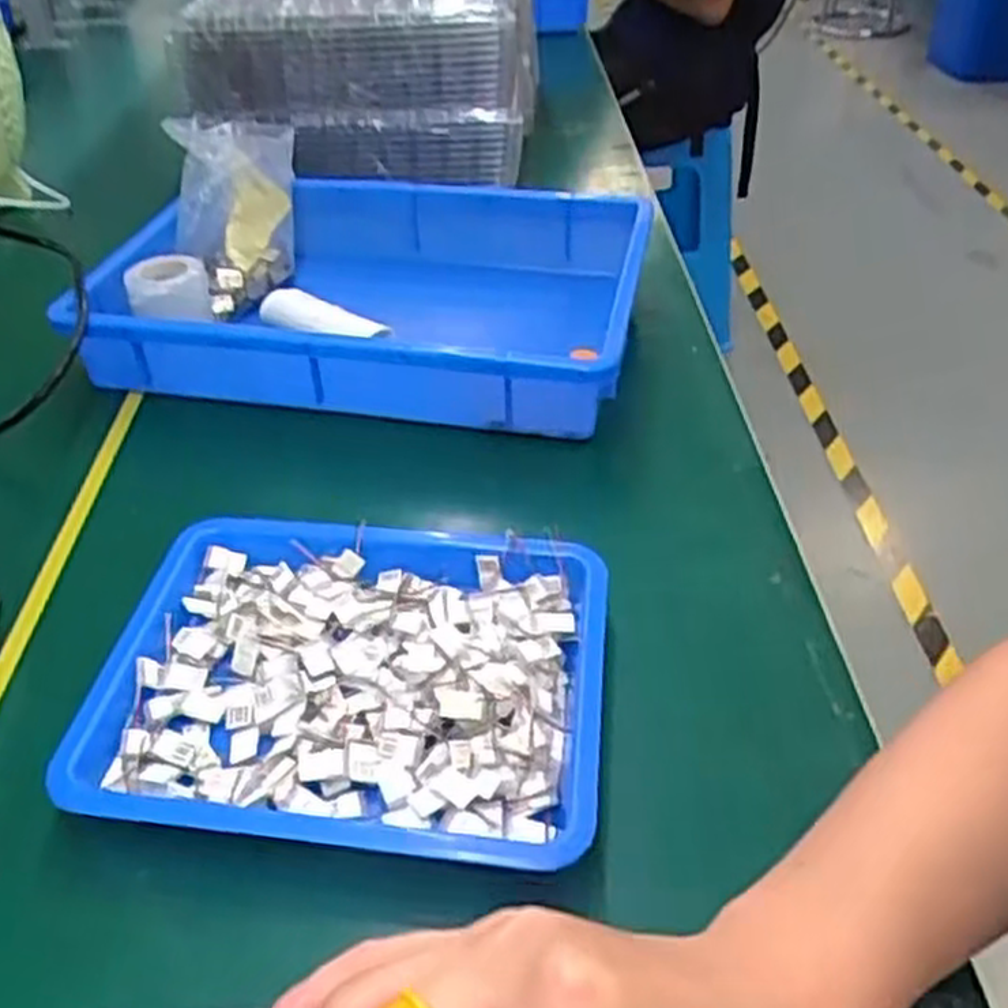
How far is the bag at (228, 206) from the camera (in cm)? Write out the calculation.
Endpoints: (225, 121), (225, 319)
Actual size ≈ 14.7 cm
Size in the image = 319 − 121 = 198 px
Focal length ≈ 1010 px
Distance = focal length × actual size / size in the image = 1010 × 14.7 / 198 = 75.0 cm
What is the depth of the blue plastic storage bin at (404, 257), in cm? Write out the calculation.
Endpoints: (89, 279), (632, 317)
Actual size ≈ 38.7 cm
Size in the image = √((632 − 89)² + (317 − 279)²) = 544 px
Distance = focal length × actual size / size in the image = 1010 × 38.7 / 544 = 71.9 cm
